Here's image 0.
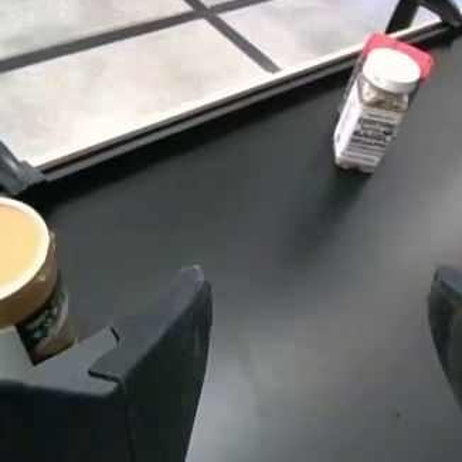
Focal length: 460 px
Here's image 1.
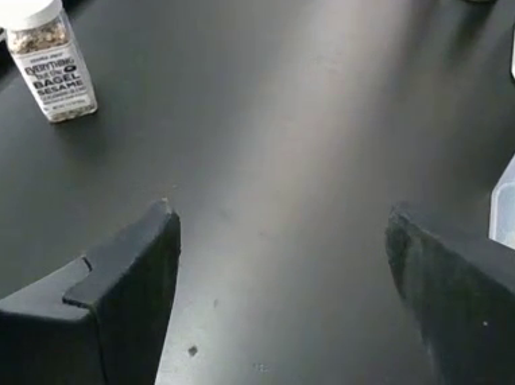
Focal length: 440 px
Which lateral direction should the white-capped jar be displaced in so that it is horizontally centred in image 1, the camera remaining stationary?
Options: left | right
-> right
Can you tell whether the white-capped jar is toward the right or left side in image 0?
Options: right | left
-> right
